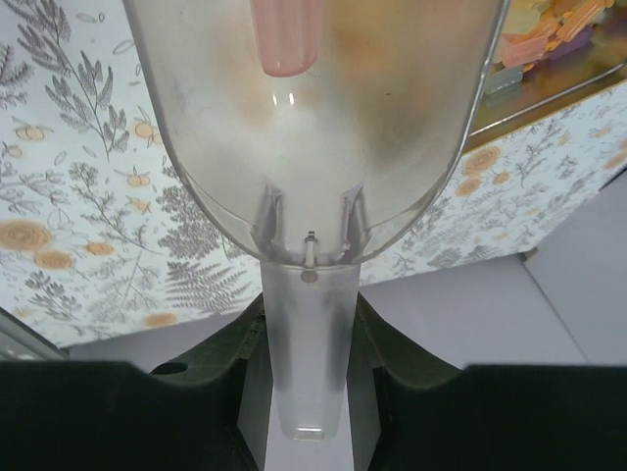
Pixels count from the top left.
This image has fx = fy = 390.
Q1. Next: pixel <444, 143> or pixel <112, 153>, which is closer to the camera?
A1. pixel <444, 143>

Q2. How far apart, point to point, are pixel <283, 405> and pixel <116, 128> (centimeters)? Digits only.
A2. 20.2

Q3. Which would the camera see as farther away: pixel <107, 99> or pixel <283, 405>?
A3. pixel <107, 99>

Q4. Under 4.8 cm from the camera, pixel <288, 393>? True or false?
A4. false

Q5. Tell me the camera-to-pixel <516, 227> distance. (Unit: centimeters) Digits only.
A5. 53.9

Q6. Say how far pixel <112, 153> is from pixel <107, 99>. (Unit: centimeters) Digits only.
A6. 4.2

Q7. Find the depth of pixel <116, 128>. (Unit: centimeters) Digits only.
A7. 23.6

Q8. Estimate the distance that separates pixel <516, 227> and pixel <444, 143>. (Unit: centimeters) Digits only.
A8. 53.6

